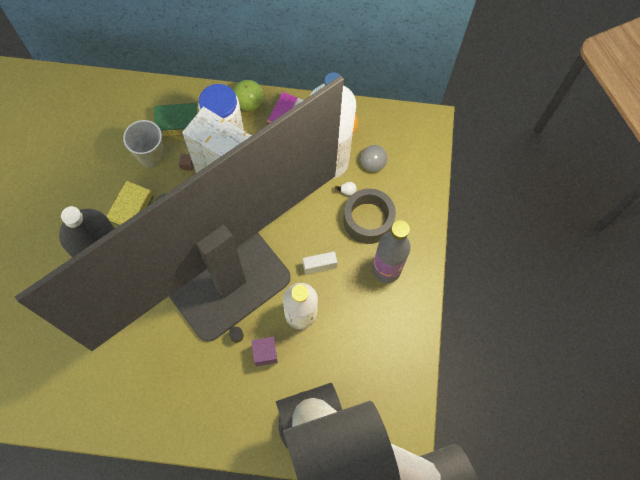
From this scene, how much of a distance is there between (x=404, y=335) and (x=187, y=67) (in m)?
0.963

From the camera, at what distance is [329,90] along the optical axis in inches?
40.49

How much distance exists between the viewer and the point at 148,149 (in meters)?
1.509

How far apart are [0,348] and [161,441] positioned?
14.43 inches

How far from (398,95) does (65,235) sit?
1.028 m

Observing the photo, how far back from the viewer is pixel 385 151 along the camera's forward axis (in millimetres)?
1475

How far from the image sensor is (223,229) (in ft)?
3.791

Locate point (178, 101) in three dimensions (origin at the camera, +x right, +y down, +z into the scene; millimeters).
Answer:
(-312, -305, 1555)

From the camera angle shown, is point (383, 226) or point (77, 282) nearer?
point (77, 282)

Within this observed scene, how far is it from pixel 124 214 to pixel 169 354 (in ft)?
0.981

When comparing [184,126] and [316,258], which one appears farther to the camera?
[184,126]

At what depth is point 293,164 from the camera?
3.804ft

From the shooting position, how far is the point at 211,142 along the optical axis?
130.8cm

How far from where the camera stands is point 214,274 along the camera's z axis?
4.080 feet

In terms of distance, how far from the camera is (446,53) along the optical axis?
168.7 centimetres

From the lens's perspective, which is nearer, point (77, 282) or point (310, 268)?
point (77, 282)

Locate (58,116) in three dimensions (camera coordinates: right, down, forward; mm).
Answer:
(-570, -269, 1538)
